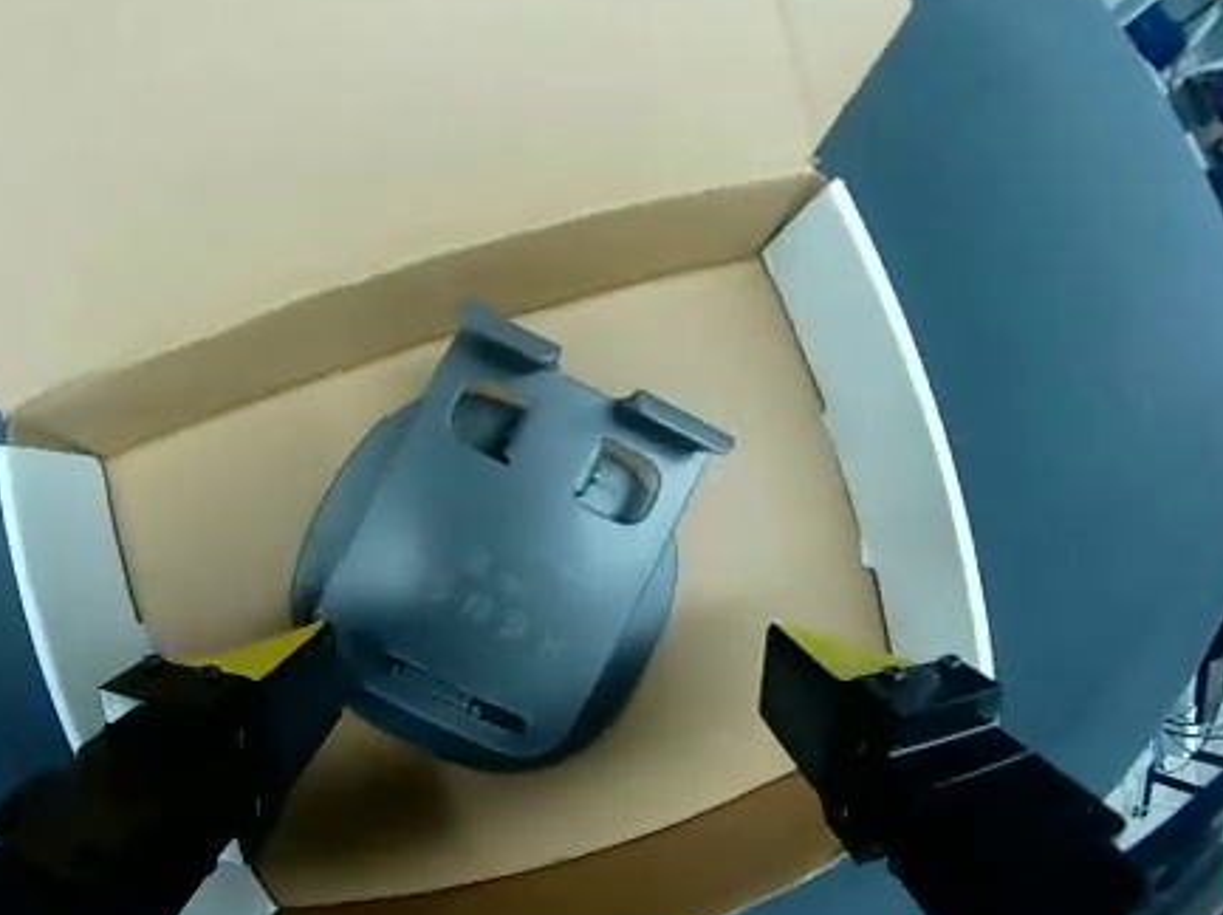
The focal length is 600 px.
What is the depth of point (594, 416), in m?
0.134
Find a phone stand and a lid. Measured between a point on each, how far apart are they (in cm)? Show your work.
Phone stand: pixel (498, 594), depth ≈ 12.7 cm
Lid: pixel (329, 46), depth ≈ 8.6 cm
Gap across the image ≈ 10.9 cm
Depth gap = 12.7 − 8.6 = 4.1 cm
Total distance = √(gap across the image² + depth gap²) = √(10.9² + 4.1²) = 11.6 cm
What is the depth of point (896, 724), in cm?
6.1
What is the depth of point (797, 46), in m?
0.104
